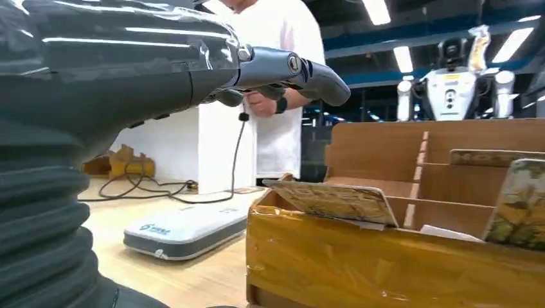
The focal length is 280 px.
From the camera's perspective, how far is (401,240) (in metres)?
0.13

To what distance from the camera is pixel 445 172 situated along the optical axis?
0.631 ft

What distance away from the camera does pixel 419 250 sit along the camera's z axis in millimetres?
128

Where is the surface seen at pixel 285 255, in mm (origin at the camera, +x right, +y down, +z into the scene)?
(9, 61, 169)

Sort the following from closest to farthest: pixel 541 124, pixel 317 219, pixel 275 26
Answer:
pixel 317 219, pixel 541 124, pixel 275 26

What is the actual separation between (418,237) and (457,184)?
0.276ft

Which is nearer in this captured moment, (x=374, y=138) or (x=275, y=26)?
(x=374, y=138)

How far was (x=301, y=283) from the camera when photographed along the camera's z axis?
0.16 meters

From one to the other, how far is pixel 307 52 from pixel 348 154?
2.051 ft

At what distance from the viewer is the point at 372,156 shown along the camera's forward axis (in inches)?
11.28

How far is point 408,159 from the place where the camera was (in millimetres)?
269

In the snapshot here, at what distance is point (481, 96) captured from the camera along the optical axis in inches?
70.19

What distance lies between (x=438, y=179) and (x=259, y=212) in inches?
5.03

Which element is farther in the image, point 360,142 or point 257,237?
point 360,142

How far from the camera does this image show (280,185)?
0.13 m

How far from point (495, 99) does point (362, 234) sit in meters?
2.11

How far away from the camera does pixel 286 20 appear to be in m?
0.86

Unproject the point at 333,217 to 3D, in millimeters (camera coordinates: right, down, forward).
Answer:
(35, 35, 156)

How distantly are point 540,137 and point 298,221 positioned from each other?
0.699 ft

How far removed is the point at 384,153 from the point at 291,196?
177mm

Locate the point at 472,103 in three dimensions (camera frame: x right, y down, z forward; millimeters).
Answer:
(1269, -328, 1744)

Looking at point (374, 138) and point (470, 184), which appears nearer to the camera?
point (470, 184)

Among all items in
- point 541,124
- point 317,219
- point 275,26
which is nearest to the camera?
point 317,219
